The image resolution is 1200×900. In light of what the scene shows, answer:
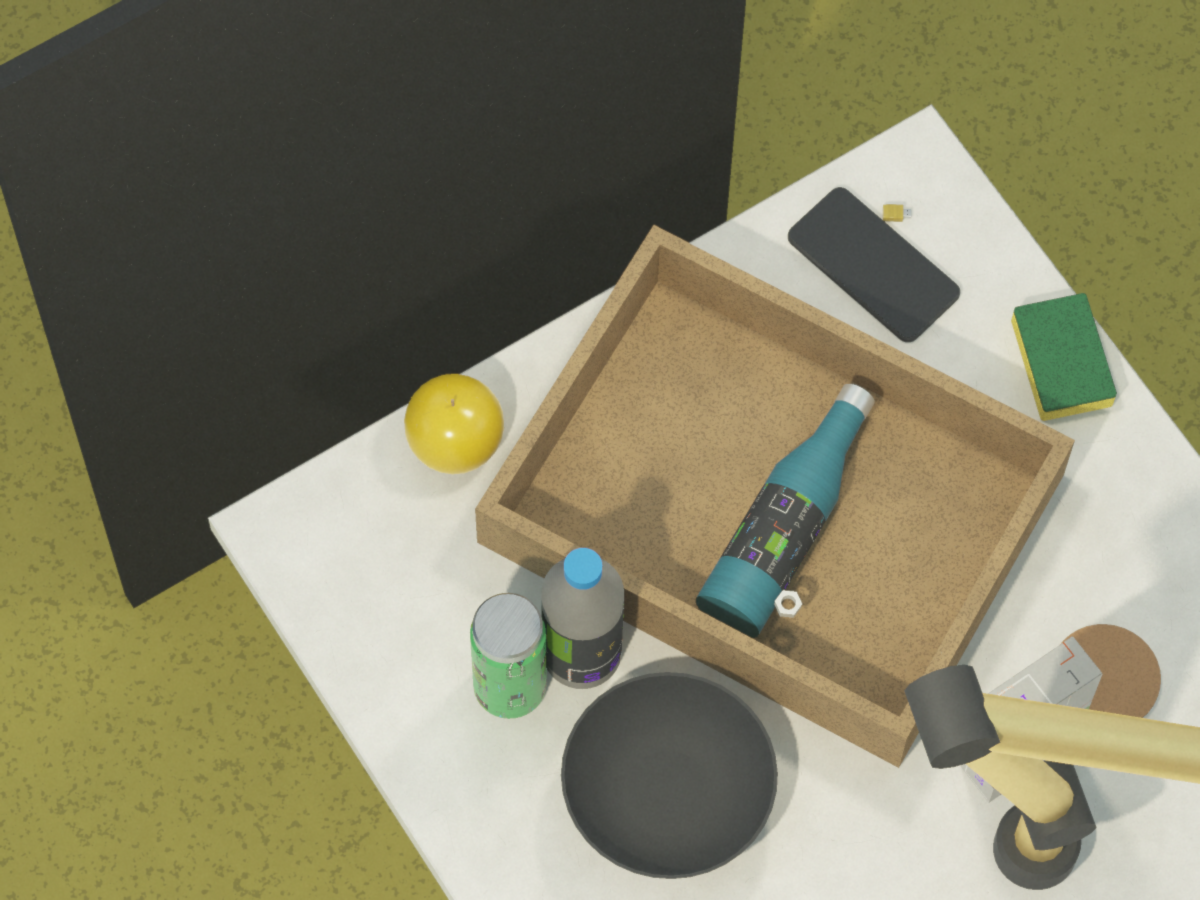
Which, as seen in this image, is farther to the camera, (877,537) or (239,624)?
(239,624)

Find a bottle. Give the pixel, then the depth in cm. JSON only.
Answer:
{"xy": [783, 521], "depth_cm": 304.1}

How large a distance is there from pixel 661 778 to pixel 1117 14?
1.585 m

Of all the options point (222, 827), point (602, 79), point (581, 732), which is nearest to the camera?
point (581, 732)

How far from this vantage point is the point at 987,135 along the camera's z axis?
4.220 meters

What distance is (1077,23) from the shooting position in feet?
14.039

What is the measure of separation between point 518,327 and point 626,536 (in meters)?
0.881

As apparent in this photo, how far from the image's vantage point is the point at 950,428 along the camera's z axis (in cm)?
313.4

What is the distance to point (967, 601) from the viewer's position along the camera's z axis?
3002mm

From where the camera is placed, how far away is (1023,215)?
13.713 ft

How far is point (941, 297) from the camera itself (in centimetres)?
318.4

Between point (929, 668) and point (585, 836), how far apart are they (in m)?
0.309

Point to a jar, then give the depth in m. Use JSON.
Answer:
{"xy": [508, 655], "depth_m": 2.906}

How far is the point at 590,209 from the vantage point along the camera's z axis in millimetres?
3801

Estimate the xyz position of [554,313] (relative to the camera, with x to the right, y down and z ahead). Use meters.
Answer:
(-0.049, -0.147, 3.974)

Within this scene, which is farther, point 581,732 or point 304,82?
point 304,82

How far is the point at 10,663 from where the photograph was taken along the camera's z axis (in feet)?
12.981

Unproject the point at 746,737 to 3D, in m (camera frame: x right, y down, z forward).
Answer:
(0.119, 0.233, 2.999)

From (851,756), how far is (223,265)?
804 millimetres
